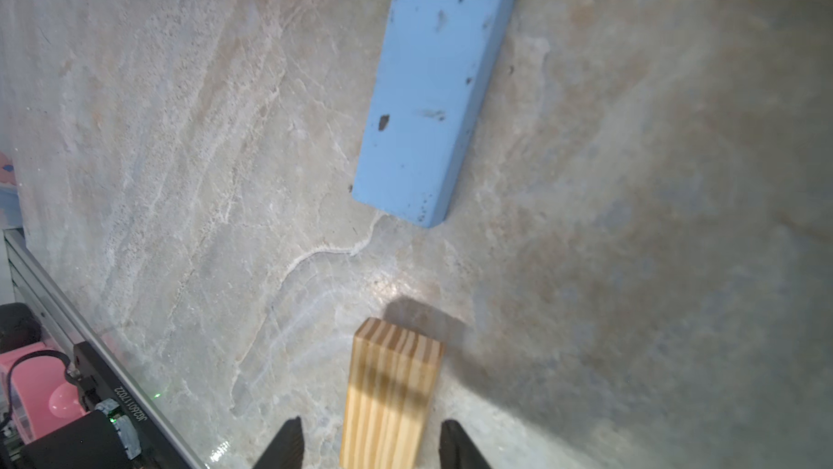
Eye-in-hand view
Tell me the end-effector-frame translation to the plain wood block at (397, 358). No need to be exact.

right 6 mm, up 15 mm and forward 16 mm

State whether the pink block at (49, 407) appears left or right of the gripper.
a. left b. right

a

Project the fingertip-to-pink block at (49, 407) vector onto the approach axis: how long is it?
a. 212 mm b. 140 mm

b

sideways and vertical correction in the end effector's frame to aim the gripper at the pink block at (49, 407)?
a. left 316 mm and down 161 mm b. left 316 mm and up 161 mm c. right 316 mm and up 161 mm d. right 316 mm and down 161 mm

a

